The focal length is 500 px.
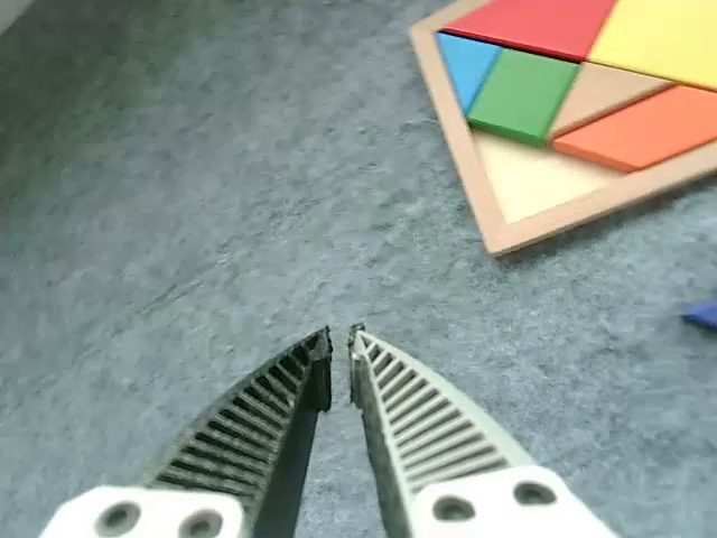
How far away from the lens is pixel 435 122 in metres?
0.239

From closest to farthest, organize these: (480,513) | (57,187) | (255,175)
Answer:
(480,513) < (255,175) < (57,187)

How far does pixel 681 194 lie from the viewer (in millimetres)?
192

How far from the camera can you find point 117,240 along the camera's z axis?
31.2cm

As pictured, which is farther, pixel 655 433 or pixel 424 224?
pixel 424 224

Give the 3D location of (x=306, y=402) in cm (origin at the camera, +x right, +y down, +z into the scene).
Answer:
(-1.1, 2.9, 11.0)

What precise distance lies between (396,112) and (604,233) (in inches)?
4.39

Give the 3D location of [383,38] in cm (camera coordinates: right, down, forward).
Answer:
(1.2, -11.7, 25.9)

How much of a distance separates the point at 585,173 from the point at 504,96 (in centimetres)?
4.7

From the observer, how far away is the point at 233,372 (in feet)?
0.854

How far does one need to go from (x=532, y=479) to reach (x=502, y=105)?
0.178 metres

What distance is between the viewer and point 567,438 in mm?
193

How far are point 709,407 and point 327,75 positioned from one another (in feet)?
0.738

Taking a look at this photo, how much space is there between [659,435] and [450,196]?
0.123m

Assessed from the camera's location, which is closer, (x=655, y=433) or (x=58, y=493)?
(x=655, y=433)

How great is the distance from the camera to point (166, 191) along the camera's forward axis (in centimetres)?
30.2

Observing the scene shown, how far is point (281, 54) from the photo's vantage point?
0.284 metres

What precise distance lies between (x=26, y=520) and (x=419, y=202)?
30.2 cm

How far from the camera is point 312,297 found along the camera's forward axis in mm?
249

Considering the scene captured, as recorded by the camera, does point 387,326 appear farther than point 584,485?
Yes

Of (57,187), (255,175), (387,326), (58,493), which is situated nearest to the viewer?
(387,326)

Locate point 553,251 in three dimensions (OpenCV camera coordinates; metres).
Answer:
(0.080, -0.007, 0.208)

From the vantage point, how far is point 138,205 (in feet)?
1.015
